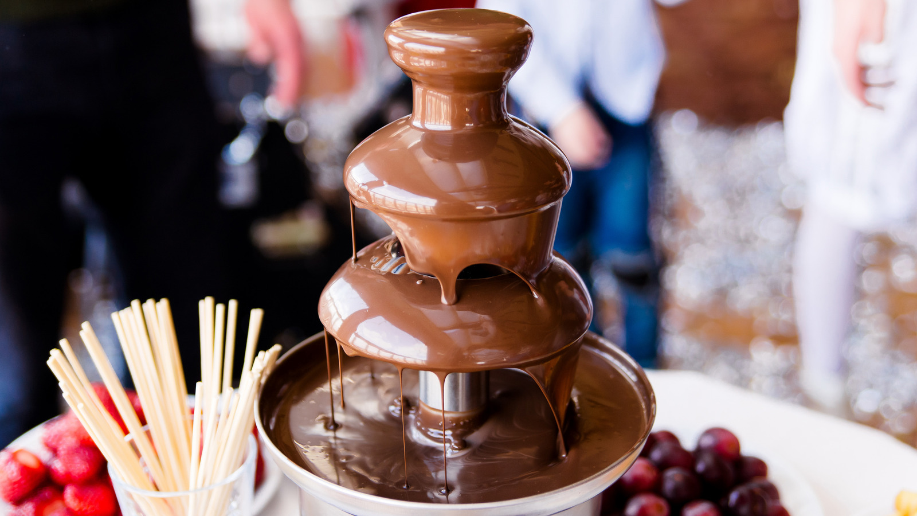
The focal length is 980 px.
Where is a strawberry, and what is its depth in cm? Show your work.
Location: (42, 504)
Opposite edges: (10, 511), (62, 500)
Size in the image = sqrt((62 - 10)**2 + (511 - 500)**2) = 53 px
Physical size ~ 3.9 cm
Depth = focal length * physical size / size in the image = 980 * 3.9 / 53 = 72.1 cm
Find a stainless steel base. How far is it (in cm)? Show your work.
Location: (329, 508)
Opposite edges: (299, 506), (599, 508)
Size in the image = sqrt((599 - 299)**2 + (508 - 506)**2) = 300 px
Physical size ~ 19.5 cm
Depth = focal length * physical size / size in the image = 980 * 19.5 / 300 = 63.7 cm
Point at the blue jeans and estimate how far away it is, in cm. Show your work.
Location: (618, 230)
Opposite edges: (600, 106), (635, 358)
Size in the image = sqrt((635 - 600)**2 + (358 - 106)**2) = 254 px
Physical size ~ 36.2 cm
Depth = focal length * physical size / size in the image = 980 * 36.2 / 254 = 139.7 cm
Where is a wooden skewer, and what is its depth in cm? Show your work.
Location: (167, 402)
Opposite edges: (137, 301), (206, 514)
Size in the image = sqrt((206 - 137)**2 + (514 - 301)**2) = 224 px
Physical size ~ 15.4 cm
Depth = focal length * physical size / size in the image = 980 * 15.4 / 224 = 67.4 cm
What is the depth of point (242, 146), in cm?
148.6
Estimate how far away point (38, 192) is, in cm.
129.4
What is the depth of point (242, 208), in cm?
152.8
